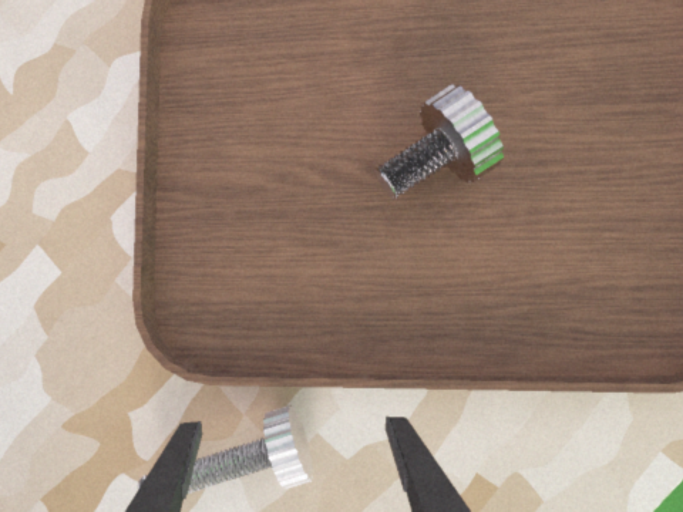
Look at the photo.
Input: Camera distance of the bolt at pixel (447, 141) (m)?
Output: 0.251 meters
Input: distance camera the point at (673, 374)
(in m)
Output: 0.268 meters
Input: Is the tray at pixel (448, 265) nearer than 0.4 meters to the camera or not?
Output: yep
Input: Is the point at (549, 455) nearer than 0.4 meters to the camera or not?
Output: yep
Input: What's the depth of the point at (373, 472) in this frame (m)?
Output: 0.271 meters
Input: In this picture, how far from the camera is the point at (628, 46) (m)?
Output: 0.286 meters
